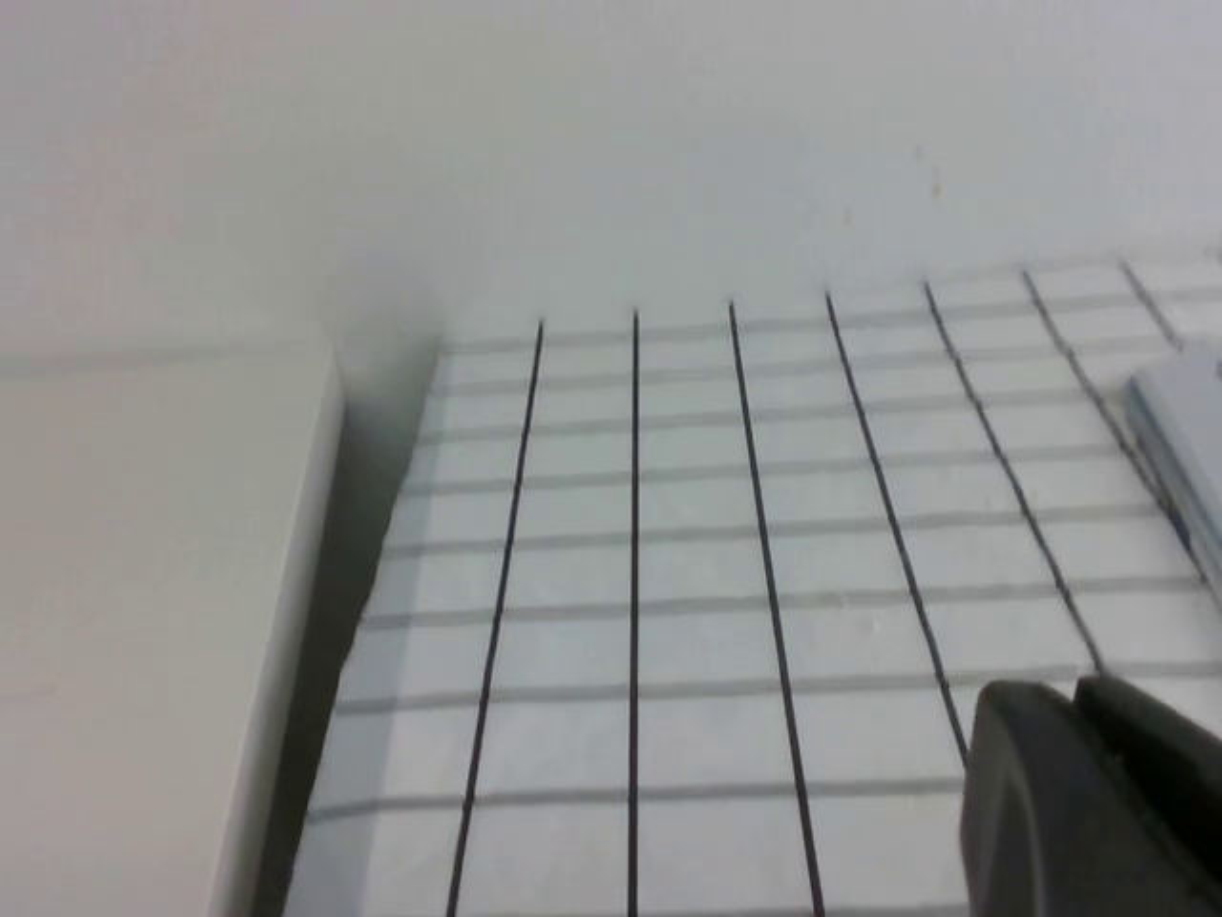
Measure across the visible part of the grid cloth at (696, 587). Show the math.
True size ~ 29.0 cm
Edge pixels: (375, 587), (1203, 587)
Size in the image = 1203 - 375 = 828 px
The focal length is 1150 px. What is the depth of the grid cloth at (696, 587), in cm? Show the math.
Distance from the camera = focal length * true size / size in the image = 1150 * 29.0 / 828 = 40.3 cm
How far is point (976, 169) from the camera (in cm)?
55.2
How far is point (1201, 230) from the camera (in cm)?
57.7
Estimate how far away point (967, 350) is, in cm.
53.5
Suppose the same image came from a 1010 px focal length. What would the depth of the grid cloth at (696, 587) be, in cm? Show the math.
Distance from the camera = focal length * true size / size in the image = 1010 * 29.0 / 828 = 35.4 cm
